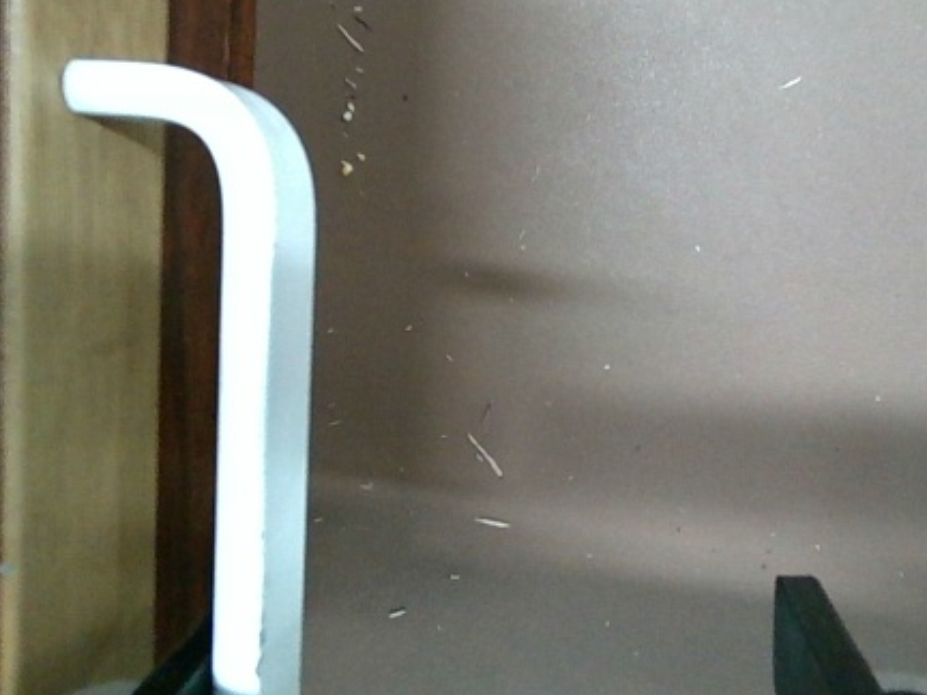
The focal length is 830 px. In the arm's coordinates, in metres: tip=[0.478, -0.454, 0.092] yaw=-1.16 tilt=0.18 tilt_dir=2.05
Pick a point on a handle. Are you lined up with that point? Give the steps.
Handle: pixel (265, 408)
Spot straight below the gripper: (611, 452)
Gap right in the image ~ -0.021 m
Gap up in the image ~ 0.053 m
Image right, in the arm's axes = (cos(yaw), sin(yaw)) = (cos(-1.16), sin(-1.16)) = (0.399, -0.917)
Image up, in the arm's axes = (-sin(yaw), cos(yaw)) = (0.917, 0.399)
Move = gap right * image right + gap up * image up = -0.021 * (0.399, -0.917) + 0.053 * (0.917, 0.399) = (0.040, 0.040) m
Goal = tip + move = (0.478, -0.454) + (0.040, 0.040) = (0.518, -0.414) m
Distance to move = sqrt(0.040**2 + 0.040**2) = 0.057 m
Lined up (within 0.02 m)? 0.057 >= 0.02, so no
